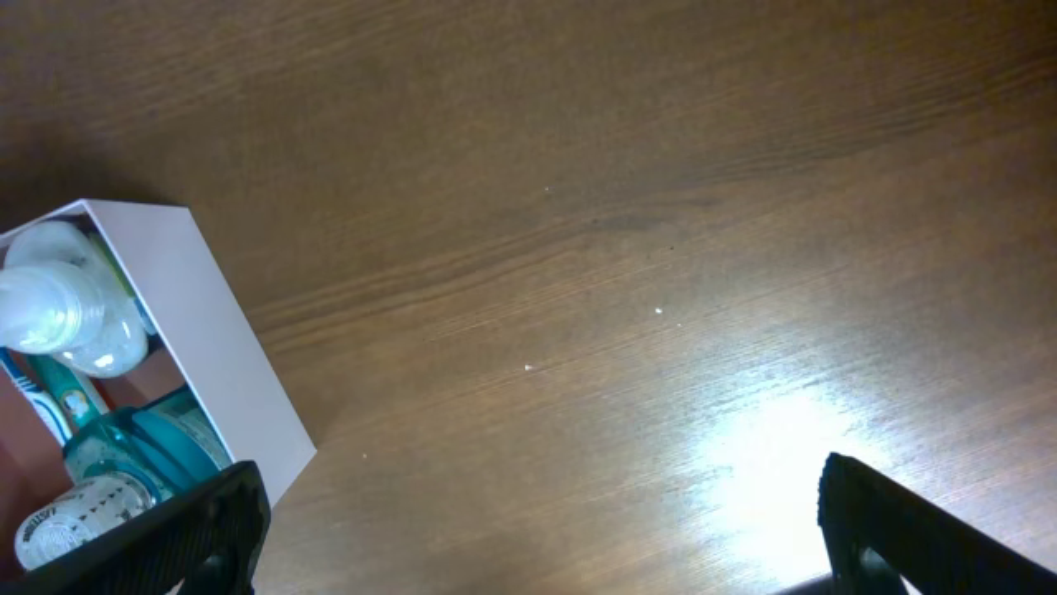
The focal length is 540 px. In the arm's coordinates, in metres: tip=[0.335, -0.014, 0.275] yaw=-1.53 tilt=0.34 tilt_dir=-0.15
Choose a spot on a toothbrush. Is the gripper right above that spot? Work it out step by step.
Toothbrush: at (50, 412)
Spot straight below the gripper: (499, 305)
Offset right in the image ≈ -0.293 m
Offset up in the image ≈ -0.067 m
Image right, in the arm's axes = (cos(yaw), sin(yaw)) = (cos(-1.53), sin(-1.53)) = (0.041, -0.999)
Image up, in the arm's axes = (-sin(yaw), cos(yaw)) = (0.999, 0.041)
Move = offset right · image right + offset up · image up = -0.293 · (0.041, -0.999) + (-0.067) · (0.999, 0.041) = (-0.079, 0.290) m
Goal = tip + move = (0.335, -0.014) + (-0.079, 0.290) = (0.256, 0.276) m
Distance to move = √((-0.079)² + 0.290²) = 0.301 m
Lined up (within 0.02 m)? 0.301 ≥ 0.02, so no
